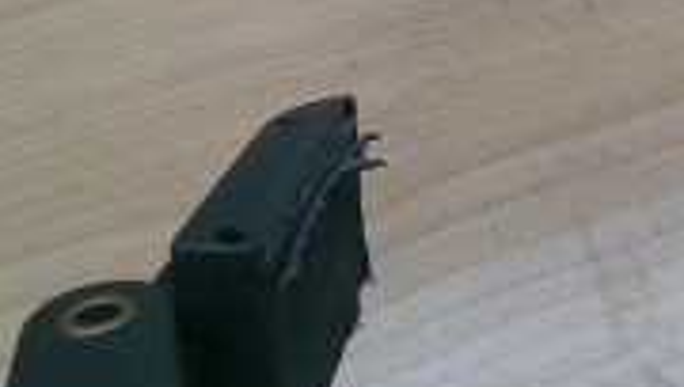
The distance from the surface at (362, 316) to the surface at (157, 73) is 3.5 inches.
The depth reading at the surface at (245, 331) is 3.0 inches.
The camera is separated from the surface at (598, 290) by 6.9 inches.
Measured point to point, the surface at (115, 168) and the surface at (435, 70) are 3.3 inches apart.
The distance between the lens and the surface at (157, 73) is 9.0 inches.
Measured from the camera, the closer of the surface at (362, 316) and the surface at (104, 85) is the surface at (362, 316).
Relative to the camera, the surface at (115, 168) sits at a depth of 8.6 inches.
